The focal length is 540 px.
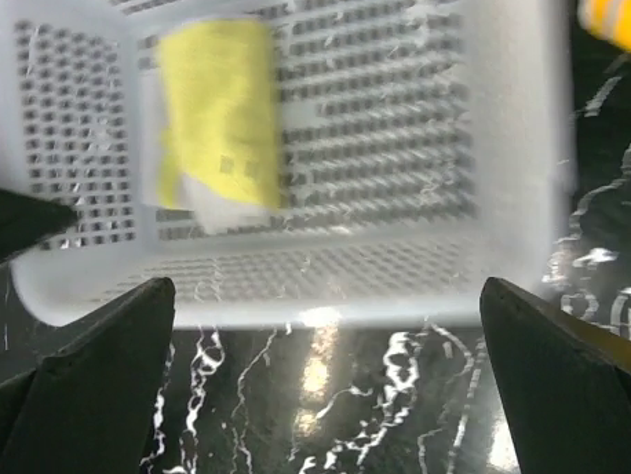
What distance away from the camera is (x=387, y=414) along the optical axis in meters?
0.399

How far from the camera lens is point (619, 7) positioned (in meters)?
0.305

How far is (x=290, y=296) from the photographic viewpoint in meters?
0.302

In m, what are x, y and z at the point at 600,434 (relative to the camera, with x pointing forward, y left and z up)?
(0.084, -0.045, -0.031)

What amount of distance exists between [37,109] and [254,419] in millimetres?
284

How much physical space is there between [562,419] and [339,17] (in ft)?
1.119

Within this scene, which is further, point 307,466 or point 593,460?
point 307,466

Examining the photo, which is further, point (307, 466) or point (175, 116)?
point (307, 466)

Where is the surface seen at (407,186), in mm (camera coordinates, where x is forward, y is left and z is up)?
(375, -64, 35)

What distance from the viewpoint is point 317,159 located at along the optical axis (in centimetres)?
39.3

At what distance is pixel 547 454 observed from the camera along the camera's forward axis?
0.105 m

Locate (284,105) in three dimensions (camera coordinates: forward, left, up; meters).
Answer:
(0.397, 0.023, 0.097)

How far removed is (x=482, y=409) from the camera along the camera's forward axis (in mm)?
374

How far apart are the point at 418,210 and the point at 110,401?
0.292 meters

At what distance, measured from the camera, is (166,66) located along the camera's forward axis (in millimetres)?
362

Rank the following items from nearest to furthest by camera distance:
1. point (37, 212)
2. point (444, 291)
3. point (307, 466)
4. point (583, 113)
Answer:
point (444, 291)
point (583, 113)
point (37, 212)
point (307, 466)

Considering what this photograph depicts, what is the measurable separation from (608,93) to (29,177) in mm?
387

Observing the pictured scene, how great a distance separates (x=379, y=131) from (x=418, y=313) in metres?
0.157

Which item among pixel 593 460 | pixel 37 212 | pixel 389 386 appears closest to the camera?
pixel 593 460

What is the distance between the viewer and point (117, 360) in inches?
4.43

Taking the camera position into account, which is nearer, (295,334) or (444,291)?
(444,291)

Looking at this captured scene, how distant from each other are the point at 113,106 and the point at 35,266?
140 mm

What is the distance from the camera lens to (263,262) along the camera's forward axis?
37.8 centimetres
